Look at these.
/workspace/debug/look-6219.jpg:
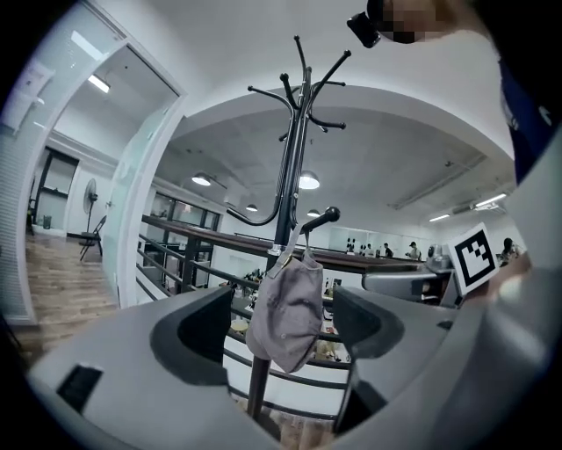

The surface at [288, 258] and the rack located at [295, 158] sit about 234 millimetres from each other.
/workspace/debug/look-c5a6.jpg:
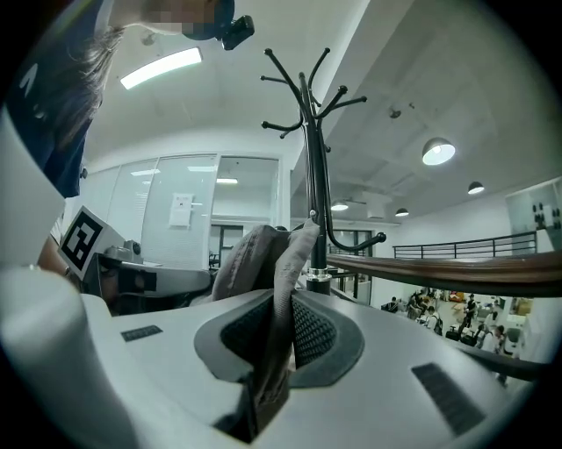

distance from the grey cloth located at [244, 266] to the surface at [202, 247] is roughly 1757 millimetres
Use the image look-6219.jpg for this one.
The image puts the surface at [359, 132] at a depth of 2056 millimetres.
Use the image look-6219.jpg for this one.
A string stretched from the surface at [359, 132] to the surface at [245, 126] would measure 2348 millimetres.
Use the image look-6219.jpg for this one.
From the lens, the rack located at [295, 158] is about 300 millimetres away.
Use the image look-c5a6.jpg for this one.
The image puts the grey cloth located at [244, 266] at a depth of 115 millimetres.
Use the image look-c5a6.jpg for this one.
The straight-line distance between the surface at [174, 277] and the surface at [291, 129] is 408 millimetres.
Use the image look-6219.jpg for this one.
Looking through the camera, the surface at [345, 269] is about 526 millimetres away.
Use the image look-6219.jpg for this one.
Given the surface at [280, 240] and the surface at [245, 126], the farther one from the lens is the surface at [245, 126].
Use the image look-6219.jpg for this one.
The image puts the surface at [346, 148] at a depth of 2548 millimetres.
